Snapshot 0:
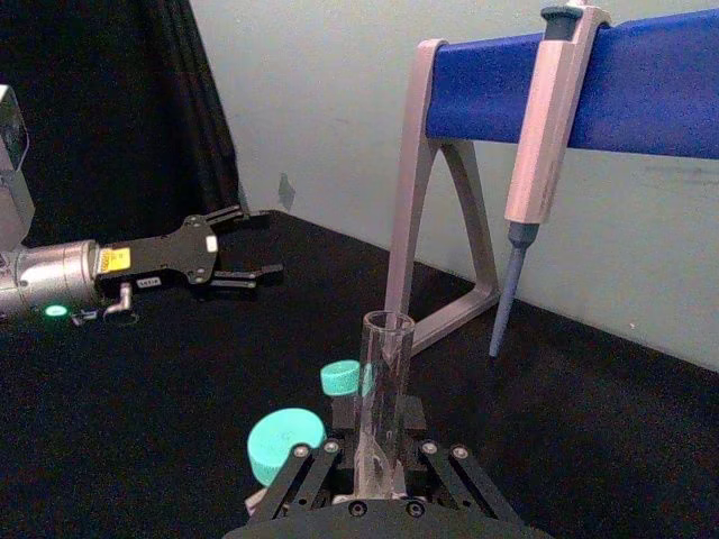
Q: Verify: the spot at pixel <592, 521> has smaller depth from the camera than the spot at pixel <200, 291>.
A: yep
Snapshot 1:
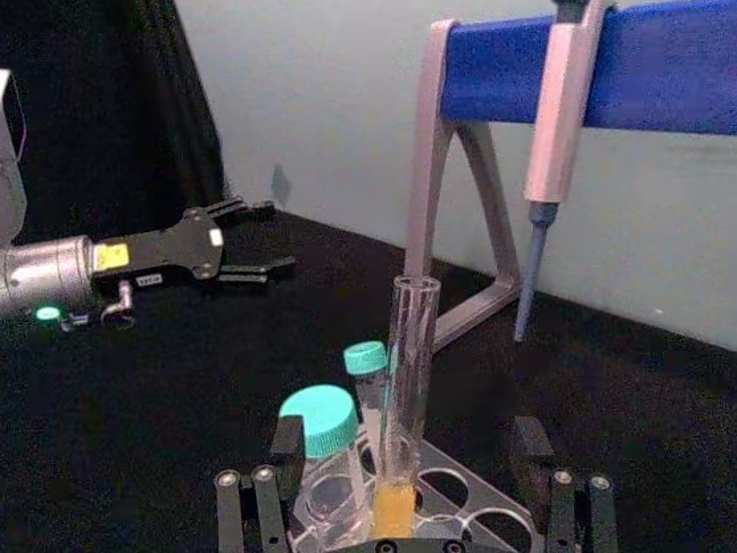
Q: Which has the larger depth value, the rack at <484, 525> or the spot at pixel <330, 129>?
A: the spot at pixel <330, 129>
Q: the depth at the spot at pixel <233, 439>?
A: 40.9 cm
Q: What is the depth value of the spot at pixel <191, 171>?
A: 100.2 cm
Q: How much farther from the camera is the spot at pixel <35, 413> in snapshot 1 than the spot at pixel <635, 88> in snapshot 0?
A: 24.1 cm
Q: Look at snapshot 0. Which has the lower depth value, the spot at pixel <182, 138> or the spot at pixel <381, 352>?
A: the spot at pixel <381, 352>
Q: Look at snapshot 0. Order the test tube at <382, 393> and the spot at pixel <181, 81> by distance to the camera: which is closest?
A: the test tube at <382, 393>
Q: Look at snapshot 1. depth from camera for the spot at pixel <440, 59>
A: 39.0 cm
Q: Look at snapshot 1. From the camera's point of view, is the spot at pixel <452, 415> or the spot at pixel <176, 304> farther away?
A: the spot at pixel <176, 304>
